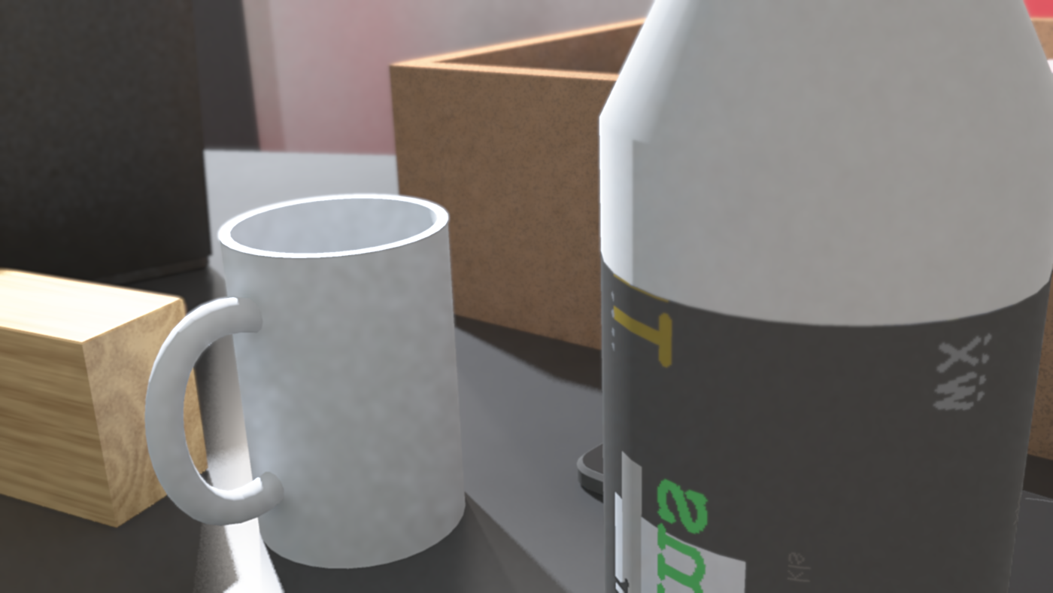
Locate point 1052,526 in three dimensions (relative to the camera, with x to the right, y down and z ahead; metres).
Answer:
(0.156, 0.068, 0.316)

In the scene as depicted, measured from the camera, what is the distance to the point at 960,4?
136 millimetres

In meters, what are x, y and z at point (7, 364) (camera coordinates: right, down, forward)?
(-0.169, 0.022, 0.346)

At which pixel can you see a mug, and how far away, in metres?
(328,381), 0.301 metres

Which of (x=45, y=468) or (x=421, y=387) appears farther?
(x=45, y=468)

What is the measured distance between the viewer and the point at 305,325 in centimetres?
29.6

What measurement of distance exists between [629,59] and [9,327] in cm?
25.8

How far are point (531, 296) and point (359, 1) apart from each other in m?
3.369

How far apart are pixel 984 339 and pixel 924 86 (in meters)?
0.036

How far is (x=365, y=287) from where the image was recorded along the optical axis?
0.966ft

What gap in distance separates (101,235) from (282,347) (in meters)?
0.312

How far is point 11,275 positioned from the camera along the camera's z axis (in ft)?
1.289

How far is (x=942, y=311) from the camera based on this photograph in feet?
0.459

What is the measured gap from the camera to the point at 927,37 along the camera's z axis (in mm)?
135

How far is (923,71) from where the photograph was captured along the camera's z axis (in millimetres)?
134

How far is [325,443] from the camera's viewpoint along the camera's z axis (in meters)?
0.308

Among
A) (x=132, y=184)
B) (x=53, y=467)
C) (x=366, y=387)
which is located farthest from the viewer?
(x=132, y=184)

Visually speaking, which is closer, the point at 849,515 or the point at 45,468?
the point at 849,515
